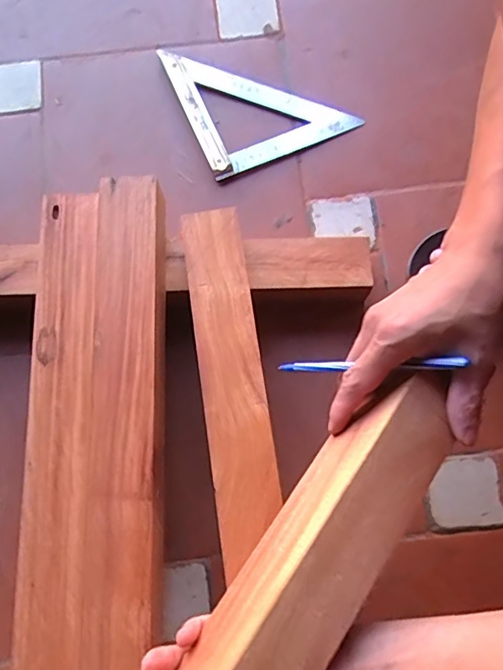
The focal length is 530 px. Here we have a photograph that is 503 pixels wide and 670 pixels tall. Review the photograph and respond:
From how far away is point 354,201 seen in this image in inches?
24.37

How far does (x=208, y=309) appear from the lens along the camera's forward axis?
0.48 metres

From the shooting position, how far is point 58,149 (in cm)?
62.9

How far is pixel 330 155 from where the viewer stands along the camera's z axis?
63.7 cm

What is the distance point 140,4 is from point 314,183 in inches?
13.35

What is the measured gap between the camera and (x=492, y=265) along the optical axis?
349mm

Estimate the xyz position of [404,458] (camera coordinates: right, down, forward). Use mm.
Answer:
(102, 83, 358)

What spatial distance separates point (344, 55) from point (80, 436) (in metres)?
0.56

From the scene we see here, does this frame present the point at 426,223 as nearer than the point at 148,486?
No

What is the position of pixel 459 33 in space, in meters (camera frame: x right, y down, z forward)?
(0.264, -0.383, 0.679)

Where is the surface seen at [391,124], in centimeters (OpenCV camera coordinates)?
(17.0, -25.6, 65.0)

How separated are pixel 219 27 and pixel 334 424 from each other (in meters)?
0.55

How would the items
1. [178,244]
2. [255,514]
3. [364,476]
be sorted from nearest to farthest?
[364,476] < [255,514] < [178,244]

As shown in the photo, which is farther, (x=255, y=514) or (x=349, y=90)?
(x=349, y=90)

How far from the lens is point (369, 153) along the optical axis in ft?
2.09

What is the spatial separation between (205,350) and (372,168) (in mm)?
319

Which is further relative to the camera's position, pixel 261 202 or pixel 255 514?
pixel 261 202

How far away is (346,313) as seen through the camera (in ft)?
1.91

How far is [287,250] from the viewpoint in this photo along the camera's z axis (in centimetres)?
54.9

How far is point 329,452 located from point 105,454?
194 mm

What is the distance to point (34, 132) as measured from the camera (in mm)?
646

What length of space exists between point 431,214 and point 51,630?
54.7 cm

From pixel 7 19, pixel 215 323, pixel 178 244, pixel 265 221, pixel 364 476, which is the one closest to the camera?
pixel 364 476
